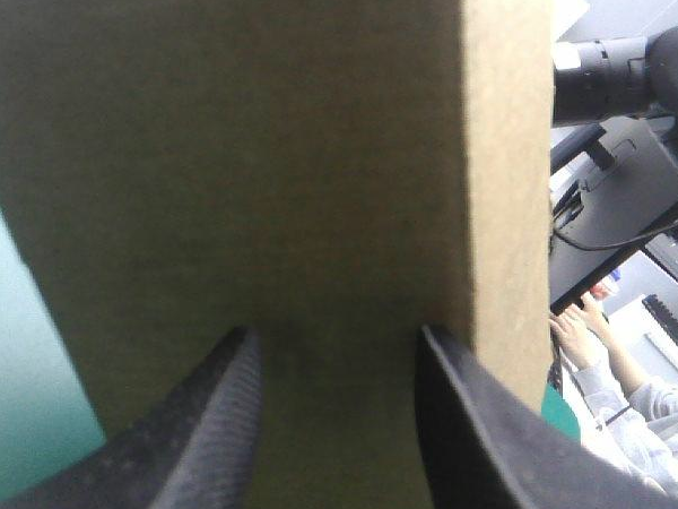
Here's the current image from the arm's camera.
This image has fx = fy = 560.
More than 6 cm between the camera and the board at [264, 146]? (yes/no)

Yes.

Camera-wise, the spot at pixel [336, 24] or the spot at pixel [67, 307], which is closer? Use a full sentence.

Out of the spot at pixel [336, 24] and the spot at pixel [67, 307], closest to the camera is the spot at pixel [336, 24].

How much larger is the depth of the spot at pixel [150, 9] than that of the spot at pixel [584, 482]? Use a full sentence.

Relative to the camera, the spot at pixel [150, 9] is deeper than the spot at pixel [584, 482] by 3.1 cm.

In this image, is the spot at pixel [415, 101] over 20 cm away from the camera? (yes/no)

No.

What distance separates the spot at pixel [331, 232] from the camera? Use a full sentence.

The estimated depth of the spot at pixel [331, 232] from the camera is 11.1 cm.

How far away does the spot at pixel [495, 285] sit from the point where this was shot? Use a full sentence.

The distance between the lens and the spot at pixel [495, 285] is 12.8 cm.

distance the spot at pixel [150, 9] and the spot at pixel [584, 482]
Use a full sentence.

Taking depth into account, the spot at pixel [150, 9] and the spot at pixel [584, 482] are 9.8 cm apart.

